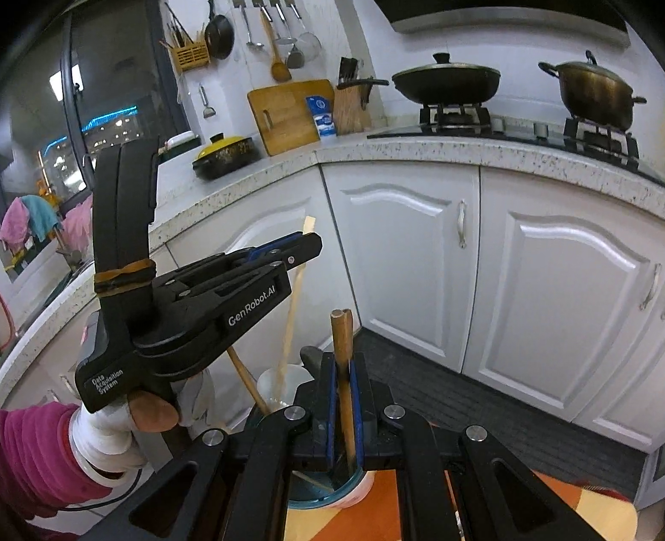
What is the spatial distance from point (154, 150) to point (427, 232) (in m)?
0.586

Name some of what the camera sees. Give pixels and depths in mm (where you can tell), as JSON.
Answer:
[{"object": "orange patterned mat", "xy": [395, 511]}, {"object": "white cup", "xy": [278, 390], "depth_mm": 206}, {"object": "brown round wooden handle", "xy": [341, 332]}, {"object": "blue-rimmed cup", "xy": [325, 496]}, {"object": "pale stick", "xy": [297, 291]}]

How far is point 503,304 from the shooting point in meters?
0.518

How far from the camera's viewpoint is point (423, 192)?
0.533m

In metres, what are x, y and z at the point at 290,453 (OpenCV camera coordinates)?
(-0.013, 0.052, 0.061)

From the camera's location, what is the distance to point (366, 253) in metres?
0.794

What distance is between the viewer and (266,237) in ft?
2.188

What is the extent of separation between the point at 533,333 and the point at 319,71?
1.225 m

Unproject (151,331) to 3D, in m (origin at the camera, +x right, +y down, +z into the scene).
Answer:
(-0.072, 0.022, 0.084)

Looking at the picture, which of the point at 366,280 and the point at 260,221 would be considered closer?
the point at 260,221

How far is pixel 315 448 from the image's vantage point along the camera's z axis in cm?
6.3

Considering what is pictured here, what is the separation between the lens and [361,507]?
0.652 feet

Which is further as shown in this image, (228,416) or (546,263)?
(228,416)

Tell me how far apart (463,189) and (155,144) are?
1.684 feet

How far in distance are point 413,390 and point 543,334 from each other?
1.596 feet

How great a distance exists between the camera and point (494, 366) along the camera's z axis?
2.050ft

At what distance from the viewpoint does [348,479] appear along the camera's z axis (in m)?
0.156

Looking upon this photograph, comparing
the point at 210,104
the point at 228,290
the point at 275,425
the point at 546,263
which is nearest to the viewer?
the point at 275,425
